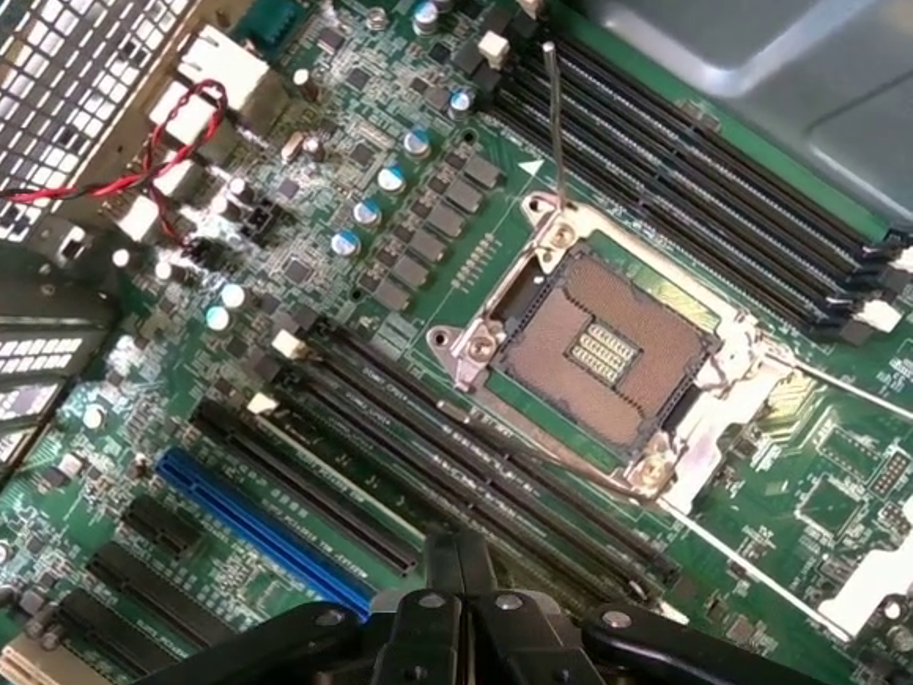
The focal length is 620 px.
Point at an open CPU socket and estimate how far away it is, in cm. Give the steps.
Location: (606, 345)
Edge pixels: (539, 449), (674, 261)
Size in the image = sqrt((674 - 539)**2 + (449 - 261)**2) = 231 px
Real size ~ 7.8 cm
Distance from the camera = focal length * real size / size in the image = 620 * 7.8 / 231 = 20.9 cm
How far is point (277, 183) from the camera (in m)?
0.216
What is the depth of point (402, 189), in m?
0.211
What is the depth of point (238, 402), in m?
0.213
